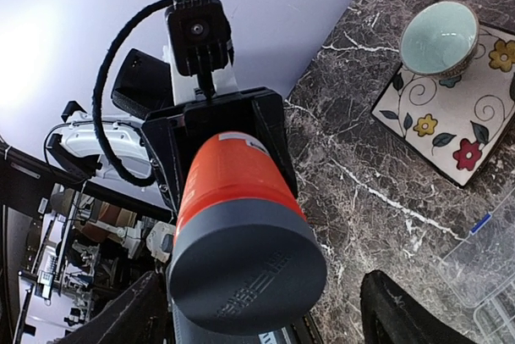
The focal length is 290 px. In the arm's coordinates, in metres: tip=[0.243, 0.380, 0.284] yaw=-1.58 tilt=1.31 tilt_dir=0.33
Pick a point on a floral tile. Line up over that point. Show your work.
Floral tile: at (453, 119)
Spot straight below the gripper: (263, 288)
Error right in the picture ≈ 0.058 m
Error up in the picture ≈ 0.202 m
Picture right, in the arm's axes = (cos(yaw), sin(yaw)) = (cos(-1.58), sin(-1.58)) = (-0.009, -1.000)
Picture up, in the arm's axes = (-sin(yaw), cos(yaw)) = (1.000, -0.009)
Move = error right · picture right + error up · picture up = 0.058 · (-0.009, -1.000) + 0.202 · (1.000, -0.009) = (0.201, -0.060) m
Target = tip + move = (0.243, 0.380) + (0.201, -0.060) = (0.444, 0.320) m
Length of the move = √(0.201² + (-0.060)²) = 0.210 m
Lined up before the move (within 0.02 m)? 0.210 ≥ 0.02, so no
